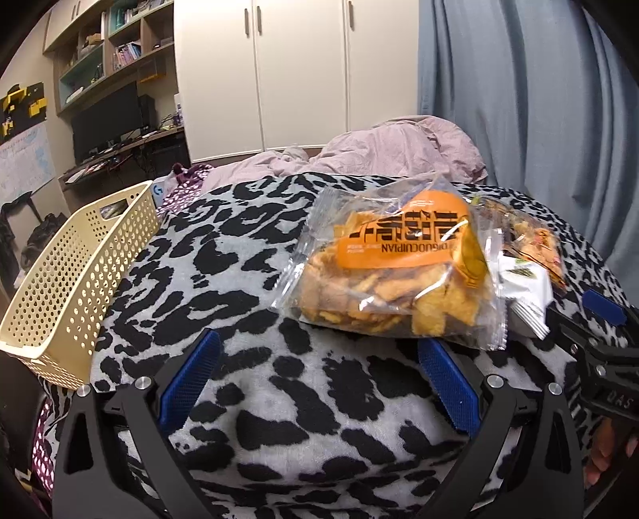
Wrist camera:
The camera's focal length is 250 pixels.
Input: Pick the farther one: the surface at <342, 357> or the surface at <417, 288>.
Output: surface at <342, 357>
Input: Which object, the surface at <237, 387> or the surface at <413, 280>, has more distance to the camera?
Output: surface at <237, 387>
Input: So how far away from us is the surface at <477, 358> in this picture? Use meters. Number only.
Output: 0.129
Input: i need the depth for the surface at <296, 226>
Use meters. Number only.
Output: 0.254
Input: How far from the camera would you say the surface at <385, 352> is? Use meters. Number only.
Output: 0.141
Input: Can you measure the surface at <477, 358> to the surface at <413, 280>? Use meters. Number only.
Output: 0.089
